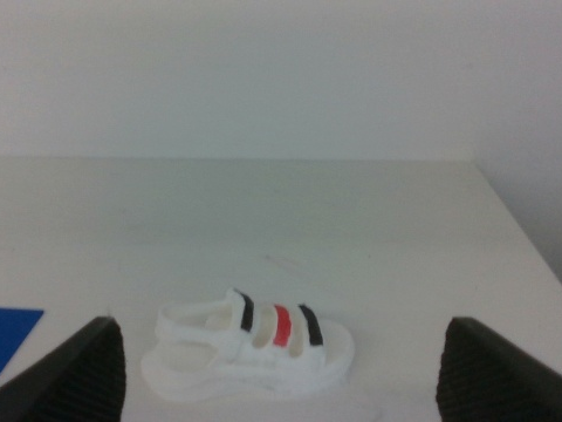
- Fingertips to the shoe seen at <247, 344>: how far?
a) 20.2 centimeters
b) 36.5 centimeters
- a) 20.2 centimeters
